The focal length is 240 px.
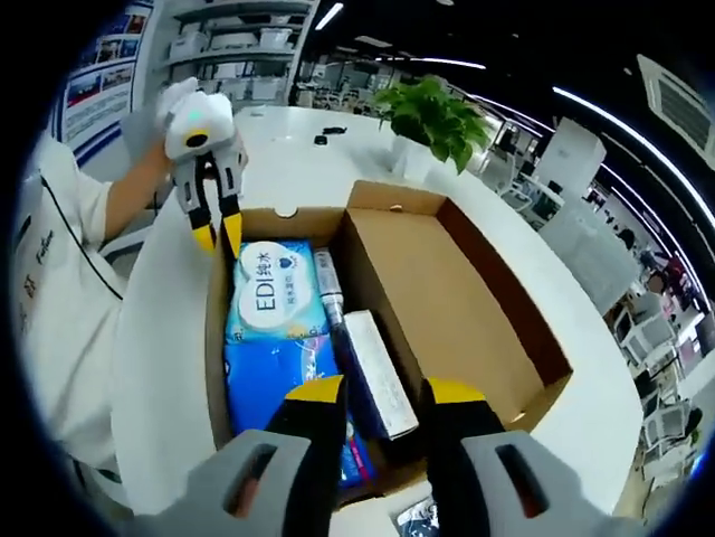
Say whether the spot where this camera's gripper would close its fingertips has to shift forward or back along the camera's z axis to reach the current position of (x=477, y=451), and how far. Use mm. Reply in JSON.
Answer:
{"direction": "back", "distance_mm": 81}

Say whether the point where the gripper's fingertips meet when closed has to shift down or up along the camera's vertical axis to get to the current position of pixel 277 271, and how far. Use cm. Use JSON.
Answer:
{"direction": "up", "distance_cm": 5.7}

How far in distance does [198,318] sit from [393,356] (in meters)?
0.231

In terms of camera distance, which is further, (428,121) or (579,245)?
(579,245)

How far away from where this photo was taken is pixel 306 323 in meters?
0.205

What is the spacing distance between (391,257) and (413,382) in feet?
0.421

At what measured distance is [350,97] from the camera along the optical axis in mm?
4009

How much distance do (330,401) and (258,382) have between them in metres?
0.105

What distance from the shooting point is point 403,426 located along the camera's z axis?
151 millimetres

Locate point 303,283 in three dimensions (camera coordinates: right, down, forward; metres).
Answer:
(-0.073, 0.010, 0.226)

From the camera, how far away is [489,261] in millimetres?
279

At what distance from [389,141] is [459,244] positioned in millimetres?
931

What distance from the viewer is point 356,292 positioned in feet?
0.852

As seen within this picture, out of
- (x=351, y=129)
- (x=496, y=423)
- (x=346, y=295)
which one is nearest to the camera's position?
(x=496, y=423)

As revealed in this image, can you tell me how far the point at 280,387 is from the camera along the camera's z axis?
0.504 feet

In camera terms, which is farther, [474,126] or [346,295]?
[474,126]

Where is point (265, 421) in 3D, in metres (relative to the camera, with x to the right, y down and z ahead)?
(-0.081, 0.107, 0.131)

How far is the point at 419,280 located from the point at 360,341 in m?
0.088

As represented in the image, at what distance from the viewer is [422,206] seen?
1.101 feet

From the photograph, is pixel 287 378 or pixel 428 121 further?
pixel 428 121

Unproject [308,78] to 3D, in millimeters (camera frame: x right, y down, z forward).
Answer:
(-1360, -3859, 3342)

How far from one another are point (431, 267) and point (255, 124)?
1.020m

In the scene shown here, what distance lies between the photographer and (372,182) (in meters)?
0.283

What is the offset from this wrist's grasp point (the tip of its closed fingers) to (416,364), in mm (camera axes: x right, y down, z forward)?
(19, 15, 43)

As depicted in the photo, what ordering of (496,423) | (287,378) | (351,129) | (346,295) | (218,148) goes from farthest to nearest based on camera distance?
(351,129)
(346,295)
(218,148)
(287,378)
(496,423)

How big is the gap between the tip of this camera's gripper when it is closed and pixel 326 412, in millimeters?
62

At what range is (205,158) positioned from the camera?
18.1 cm
